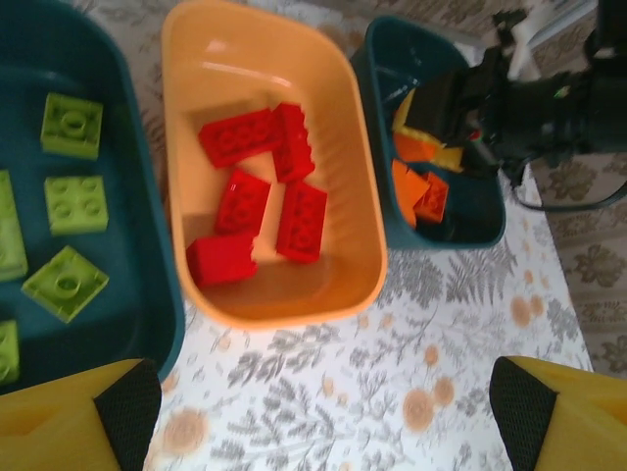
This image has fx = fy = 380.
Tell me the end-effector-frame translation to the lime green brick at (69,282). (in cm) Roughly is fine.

15 to the left; 5 down; 12 forward

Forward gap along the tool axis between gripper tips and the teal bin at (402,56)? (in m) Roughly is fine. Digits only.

0.42

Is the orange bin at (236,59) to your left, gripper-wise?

yes

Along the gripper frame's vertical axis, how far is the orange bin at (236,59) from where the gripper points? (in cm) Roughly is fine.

7 up

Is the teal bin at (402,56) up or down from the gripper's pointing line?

up

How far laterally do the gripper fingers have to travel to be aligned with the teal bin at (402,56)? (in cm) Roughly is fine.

10 to the right

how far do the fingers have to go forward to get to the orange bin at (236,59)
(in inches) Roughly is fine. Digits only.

11

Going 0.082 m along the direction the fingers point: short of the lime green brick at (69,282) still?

yes

